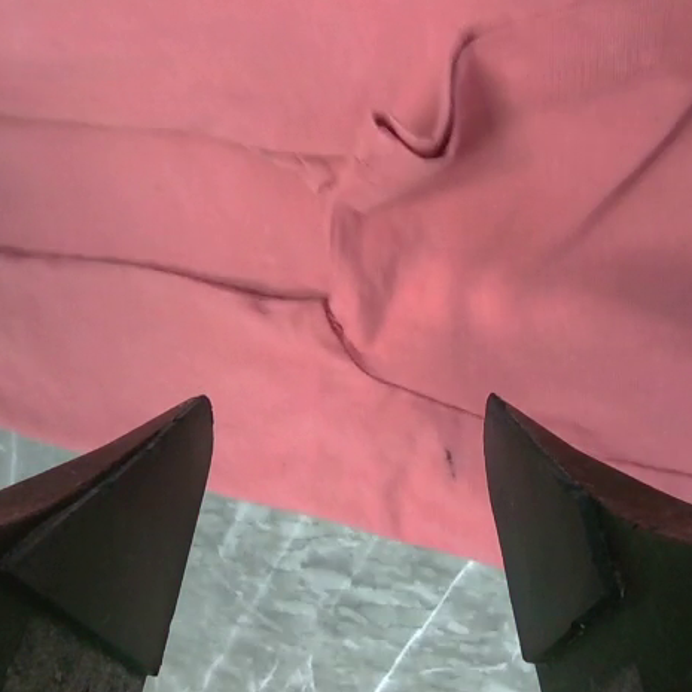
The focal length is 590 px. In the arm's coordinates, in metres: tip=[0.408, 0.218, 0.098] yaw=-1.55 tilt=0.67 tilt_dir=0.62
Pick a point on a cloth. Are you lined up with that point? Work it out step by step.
Cloth: at (346, 212)
Spot straight below the gripper: (441, 324)
Offset right in the picture: about -0.038 m
Offset up in the picture: about 0.040 m
Picture right, in the arm's axes = (cos(yaw), sin(yaw)) = (cos(-1.55), sin(-1.55)) = (0.021, -1.000)
Picture up, in the arm's axes = (-sin(yaw), cos(yaw)) = (1.000, 0.021)
Move = offset right * picture right + offset up * picture up = -0.038 * (0.021, -1.000) + 0.040 * (1.000, 0.021) = (0.039, 0.039) m
New position = tip + move = (0.408, 0.218) + (0.039, 0.039) = (0.447, 0.257) m
Distance to move = sqrt(0.039^2 + 0.039^2) = 0.055 m
Lined up (within 0.02 m)? 0.055 >= 0.02, so no
